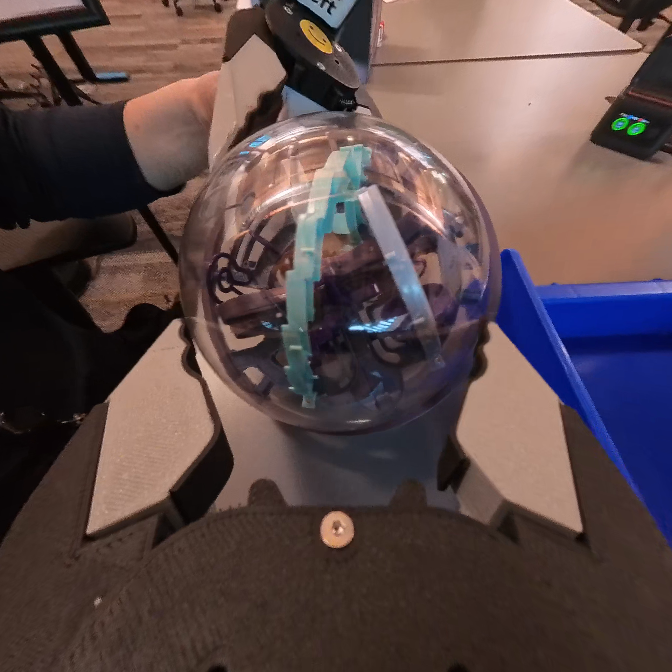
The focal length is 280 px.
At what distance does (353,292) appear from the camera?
0.105 meters

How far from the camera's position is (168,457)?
0.215ft

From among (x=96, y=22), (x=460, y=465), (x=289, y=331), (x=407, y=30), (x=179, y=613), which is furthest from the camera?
(x=407, y=30)

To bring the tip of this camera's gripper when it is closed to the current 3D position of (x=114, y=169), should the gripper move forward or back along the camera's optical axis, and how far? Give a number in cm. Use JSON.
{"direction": "forward", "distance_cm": 13.5}

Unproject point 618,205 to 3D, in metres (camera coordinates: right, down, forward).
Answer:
(0.316, -0.146, 0.315)

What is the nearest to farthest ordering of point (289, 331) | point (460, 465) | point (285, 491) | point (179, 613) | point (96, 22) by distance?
1. point (179, 613)
2. point (460, 465)
3. point (289, 331)
4. point (285, 491)
5. point (96, 22)

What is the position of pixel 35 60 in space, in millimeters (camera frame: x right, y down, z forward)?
(-2484, -2273, 2328)

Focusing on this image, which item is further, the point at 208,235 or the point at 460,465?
the point at 208,235

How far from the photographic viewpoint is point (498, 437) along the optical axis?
0.233 ft

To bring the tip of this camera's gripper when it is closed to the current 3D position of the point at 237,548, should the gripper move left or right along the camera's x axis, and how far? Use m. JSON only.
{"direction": "left", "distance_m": 0.016}

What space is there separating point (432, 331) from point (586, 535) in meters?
0.067

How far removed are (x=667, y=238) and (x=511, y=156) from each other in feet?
0.617

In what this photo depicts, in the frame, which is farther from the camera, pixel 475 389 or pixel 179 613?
pixel 475 389

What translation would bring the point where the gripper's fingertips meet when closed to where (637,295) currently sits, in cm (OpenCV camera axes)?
(20.9, -1.4, 4.2)

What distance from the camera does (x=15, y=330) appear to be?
251 millimetres

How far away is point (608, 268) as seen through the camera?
0.892 ft

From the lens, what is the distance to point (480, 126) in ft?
1.299

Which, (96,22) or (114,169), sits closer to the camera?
(114,169)

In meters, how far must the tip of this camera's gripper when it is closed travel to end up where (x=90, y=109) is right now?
0.342

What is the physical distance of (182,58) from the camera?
93.63 inches

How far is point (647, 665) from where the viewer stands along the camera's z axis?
40mm

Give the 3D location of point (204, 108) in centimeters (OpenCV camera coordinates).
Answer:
(-12.2, -21.2, 26.2)

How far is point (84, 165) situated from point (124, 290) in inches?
44.63

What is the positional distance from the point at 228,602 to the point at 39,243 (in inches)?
20.64

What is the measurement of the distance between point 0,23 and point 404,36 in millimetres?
661

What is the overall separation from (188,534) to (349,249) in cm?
9.2

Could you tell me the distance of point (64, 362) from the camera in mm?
272
